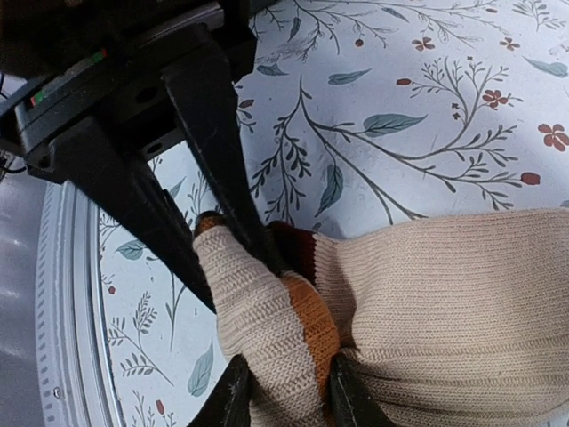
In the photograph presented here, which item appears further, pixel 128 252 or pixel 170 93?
pixel 128 252

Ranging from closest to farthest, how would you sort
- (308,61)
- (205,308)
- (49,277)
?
(205,308) < (308,61) < (49,277)

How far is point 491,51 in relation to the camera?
0.425ft

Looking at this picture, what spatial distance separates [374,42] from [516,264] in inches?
6.08

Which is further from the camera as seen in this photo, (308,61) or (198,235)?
(308,61)

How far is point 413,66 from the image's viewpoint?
5.82 inches

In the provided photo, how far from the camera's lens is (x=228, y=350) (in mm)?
85

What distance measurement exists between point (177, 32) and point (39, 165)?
62 mm

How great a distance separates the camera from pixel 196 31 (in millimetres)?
81

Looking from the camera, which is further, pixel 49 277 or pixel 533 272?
pixel 49 277

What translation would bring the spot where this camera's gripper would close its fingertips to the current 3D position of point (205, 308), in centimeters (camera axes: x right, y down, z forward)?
(-4.1, -0.4, 4.9)

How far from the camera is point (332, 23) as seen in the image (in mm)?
193

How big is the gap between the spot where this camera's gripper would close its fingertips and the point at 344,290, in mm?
34

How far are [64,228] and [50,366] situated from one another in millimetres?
134

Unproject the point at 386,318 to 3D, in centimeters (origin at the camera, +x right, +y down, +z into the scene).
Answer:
(3.3, 3.5, 9.2)

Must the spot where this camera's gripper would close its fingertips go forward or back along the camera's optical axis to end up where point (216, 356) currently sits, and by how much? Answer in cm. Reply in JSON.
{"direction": "forward", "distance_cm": 3.7}

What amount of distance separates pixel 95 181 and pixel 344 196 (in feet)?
0.33

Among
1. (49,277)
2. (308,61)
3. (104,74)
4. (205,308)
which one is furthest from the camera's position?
(49,277)

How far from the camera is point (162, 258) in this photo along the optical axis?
0.09 m

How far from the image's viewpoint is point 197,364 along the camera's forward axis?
0.13 metres

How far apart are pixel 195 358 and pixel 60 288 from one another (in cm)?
17.4

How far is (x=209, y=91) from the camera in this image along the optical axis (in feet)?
0.27

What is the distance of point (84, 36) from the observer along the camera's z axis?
65 mm

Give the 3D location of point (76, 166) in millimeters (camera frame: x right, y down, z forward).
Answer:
(-61, -13, 73)

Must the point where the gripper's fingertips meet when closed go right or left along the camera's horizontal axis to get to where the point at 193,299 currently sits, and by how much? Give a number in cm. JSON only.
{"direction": "left", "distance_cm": 4.9}

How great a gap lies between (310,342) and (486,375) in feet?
0.19

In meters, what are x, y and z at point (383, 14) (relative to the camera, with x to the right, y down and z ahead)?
(0.069, -0.139, 0.176)
